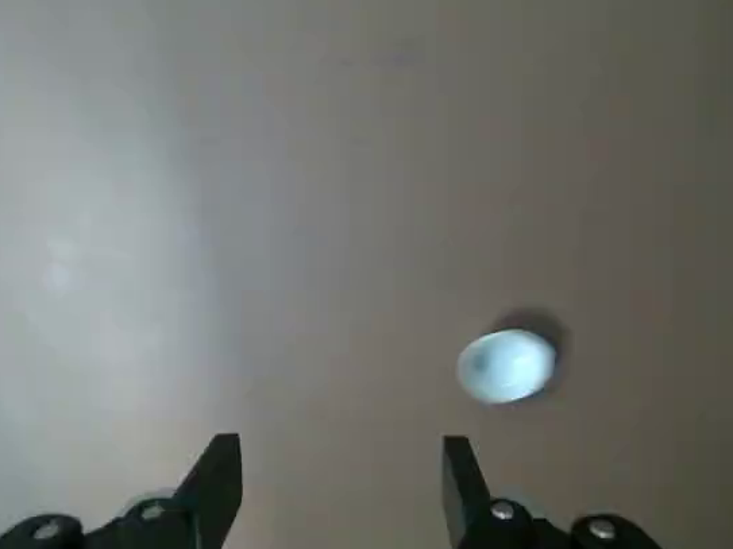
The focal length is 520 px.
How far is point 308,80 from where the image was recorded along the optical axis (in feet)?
1.233

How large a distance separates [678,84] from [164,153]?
37.7 cm

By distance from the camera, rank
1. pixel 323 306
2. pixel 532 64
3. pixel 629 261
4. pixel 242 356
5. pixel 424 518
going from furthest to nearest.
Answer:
1. pixel 424 518
2. pixel 242 356
3. pixel 323 306
4. pixel 629 261
5. pixel 532 64

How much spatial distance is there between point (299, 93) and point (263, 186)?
0.252ft

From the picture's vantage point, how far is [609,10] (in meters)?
0.335

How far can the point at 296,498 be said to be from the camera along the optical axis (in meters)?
0.532

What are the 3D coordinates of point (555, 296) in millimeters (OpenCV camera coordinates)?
(152, 17, 417)

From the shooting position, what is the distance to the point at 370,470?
50.7 cm

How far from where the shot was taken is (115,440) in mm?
532

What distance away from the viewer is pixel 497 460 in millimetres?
486

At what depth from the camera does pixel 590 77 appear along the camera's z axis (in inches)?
13.87

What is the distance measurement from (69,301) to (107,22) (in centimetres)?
24.3

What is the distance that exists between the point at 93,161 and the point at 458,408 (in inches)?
14.64

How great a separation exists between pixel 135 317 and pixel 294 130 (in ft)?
0.750

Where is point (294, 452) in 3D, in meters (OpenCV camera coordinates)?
(-0.070, 0.174, 0.510)

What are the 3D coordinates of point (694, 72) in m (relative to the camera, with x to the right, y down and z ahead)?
(0.219, -0.136, 0.343)

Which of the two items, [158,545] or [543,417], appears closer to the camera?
[158,545]

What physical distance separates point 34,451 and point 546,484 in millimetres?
523

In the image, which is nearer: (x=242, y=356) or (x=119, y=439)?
(x=242, y=356)

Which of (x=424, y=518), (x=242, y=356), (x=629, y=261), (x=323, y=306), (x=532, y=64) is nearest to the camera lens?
(x=532, y=64)

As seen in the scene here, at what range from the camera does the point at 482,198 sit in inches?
15.50

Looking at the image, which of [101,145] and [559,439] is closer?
[101,145]

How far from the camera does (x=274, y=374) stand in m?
0.478
